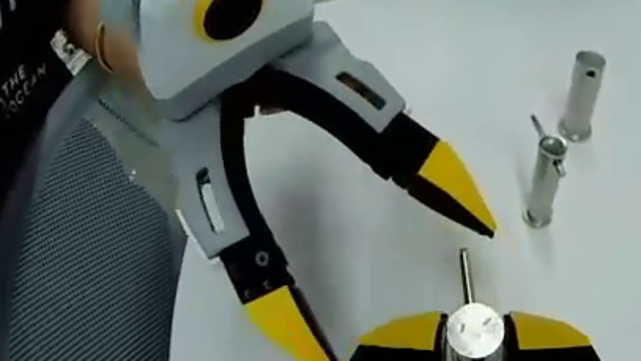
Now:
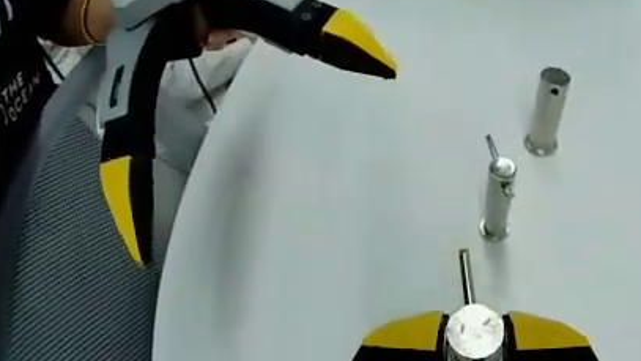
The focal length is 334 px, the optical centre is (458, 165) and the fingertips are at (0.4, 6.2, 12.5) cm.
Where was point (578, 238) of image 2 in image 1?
[620, 222]
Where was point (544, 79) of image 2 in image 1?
[579, 61]
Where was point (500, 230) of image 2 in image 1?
[544, 216]
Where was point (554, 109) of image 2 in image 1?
[590, 93]
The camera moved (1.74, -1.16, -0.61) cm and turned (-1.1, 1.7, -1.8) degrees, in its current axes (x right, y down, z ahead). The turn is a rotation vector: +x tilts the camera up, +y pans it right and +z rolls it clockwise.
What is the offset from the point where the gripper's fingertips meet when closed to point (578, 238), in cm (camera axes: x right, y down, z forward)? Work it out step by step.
In image 1: (620, 222)
Lens distortion: too large to triangulate
Depth by eye ≈ 19.8 cm
Right of the camera ≈ 7.6 cm
Down from the camera ≈ 4.6 cm
From the fingertips = (right, down, depth) − fingertips = (7.6, 4.6, 19.8) − (0.4, 6.2, 12.5) = (7.2, -1.6, 7.3) cm
Between the fingers? no
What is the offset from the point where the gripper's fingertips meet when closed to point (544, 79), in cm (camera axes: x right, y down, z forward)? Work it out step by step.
In image 1: (579, 61)
Lens distortion: too large to triangulate
Depth by eye ≈ 19.5 cm
Right of the camera ≈ 5.2 cm
Down from the camera ≈ -5.3 cm
From the fingertips = (right, down, depth) − fingertips = (5.2, -5.3, 19.5) − (0.4, 6.2, 12.5) = (4.8, -11.5, 7.0) cm
Between the fingers? no
